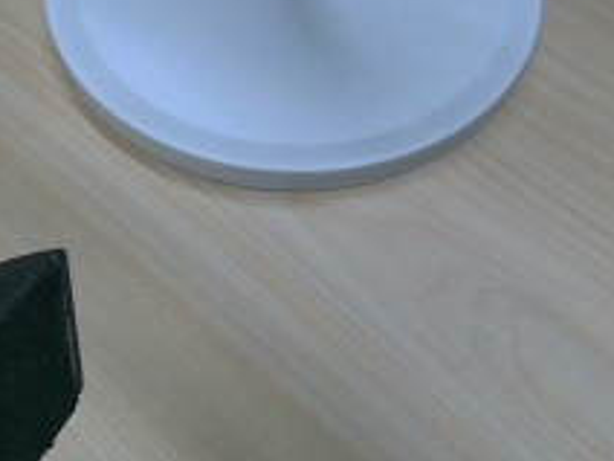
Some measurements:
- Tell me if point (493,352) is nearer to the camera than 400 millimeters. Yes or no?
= yes
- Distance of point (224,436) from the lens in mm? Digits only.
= 193
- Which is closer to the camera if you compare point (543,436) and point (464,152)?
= point (543,436)
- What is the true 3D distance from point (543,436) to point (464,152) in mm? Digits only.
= 106
